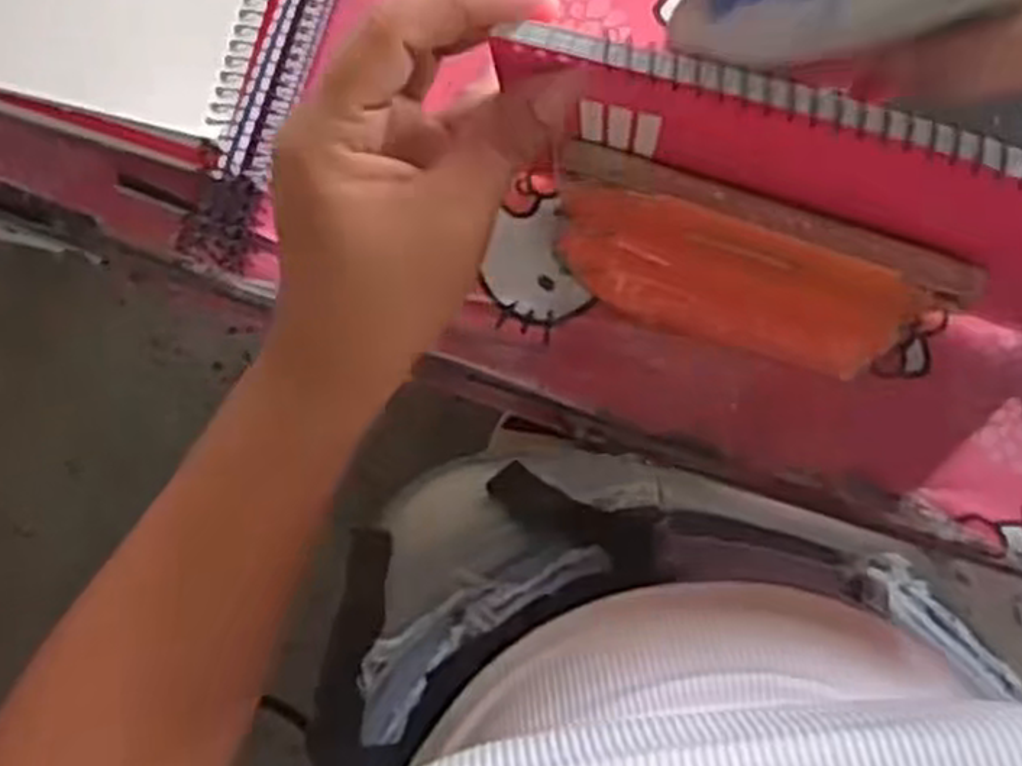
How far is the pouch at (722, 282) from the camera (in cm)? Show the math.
Edge pixels: (560, 210), (934, 316)
Physical size ≈ 17.2 cm
Apparent size = sqrt((934 - 560)^2 + (316 - 210)^2) = 389 px
Focal length ≈ 1080 px
Distance = focal length * physical size / apparent size = 1080 * 17.2 / 389 = 47.8 cm
